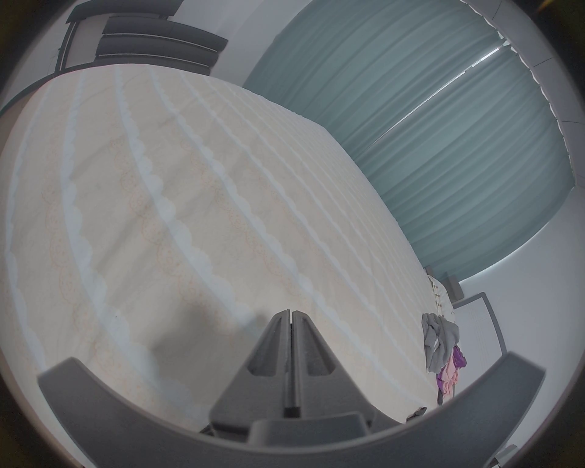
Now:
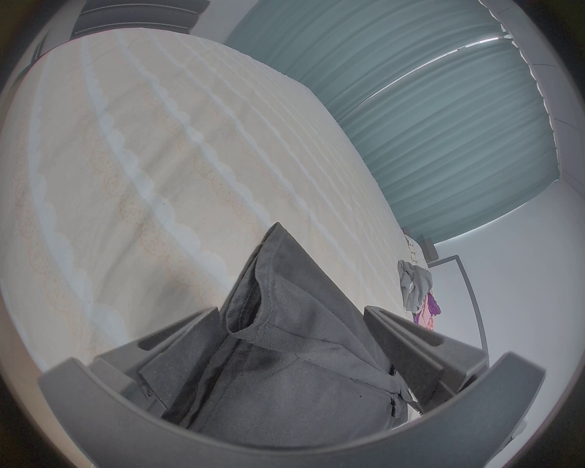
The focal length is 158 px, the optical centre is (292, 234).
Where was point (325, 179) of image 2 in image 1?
[340, 241]
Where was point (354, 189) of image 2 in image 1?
[374, 242]
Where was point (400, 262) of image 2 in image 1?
[425, 316]
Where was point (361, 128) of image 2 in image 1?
[379, 164]
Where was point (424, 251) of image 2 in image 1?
[449, 291]
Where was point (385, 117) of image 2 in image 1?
[402, 152]
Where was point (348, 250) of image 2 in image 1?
[363, 332]
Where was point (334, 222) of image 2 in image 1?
[347, 300]
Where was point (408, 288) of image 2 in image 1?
[433, 346]
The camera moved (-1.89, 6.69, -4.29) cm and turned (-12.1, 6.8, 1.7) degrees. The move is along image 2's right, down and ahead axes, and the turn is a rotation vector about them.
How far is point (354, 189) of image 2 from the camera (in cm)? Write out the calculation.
In image 1: (374, 242)
Lens distortion: too large to triangulate
Depth ~ 46.6 cm
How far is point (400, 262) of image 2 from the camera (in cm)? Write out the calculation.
In image 1: (425, 316)
Lens distortion: too large to triangulate
Depth ~ 59.7 cm
